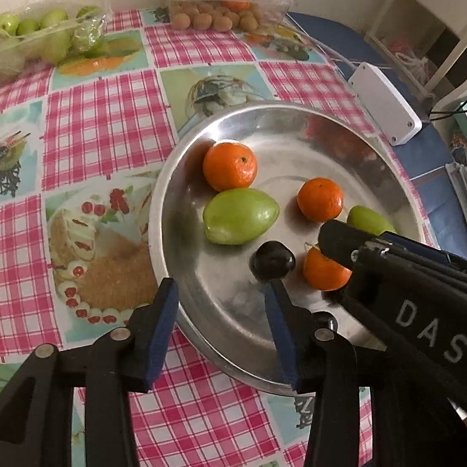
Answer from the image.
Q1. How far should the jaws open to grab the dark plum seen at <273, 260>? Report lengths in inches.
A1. Best guess: 1.2 in.

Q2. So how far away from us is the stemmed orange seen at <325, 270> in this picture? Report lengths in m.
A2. It's 0.161 m away.

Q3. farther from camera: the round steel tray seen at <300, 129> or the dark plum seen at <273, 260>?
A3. That's the round steel tray.

